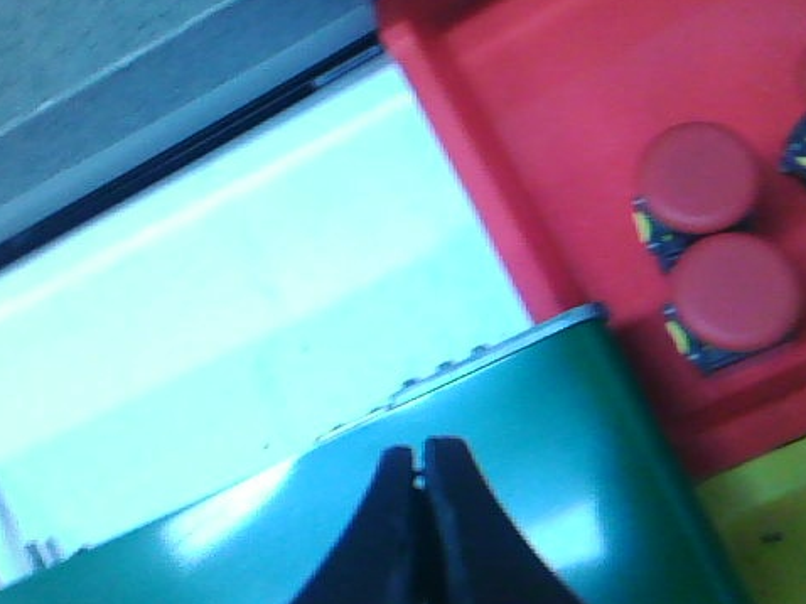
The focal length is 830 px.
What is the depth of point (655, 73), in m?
0.36
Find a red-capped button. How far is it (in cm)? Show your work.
Location: (737, 296)
Edges: (722, 234), (751, 352)
Size in the image = sqrt((751 - 722)^2 + (352 - 234)^2) = 122 px
Real size: about 3.7 cm
Depth = focal length * real size / size in the image = 830 * 3.7 / 122 = 25.2 cm
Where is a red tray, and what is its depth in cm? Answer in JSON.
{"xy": [584, 31], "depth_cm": 37.6}
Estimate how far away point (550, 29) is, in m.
0.38
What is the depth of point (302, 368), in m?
0.38
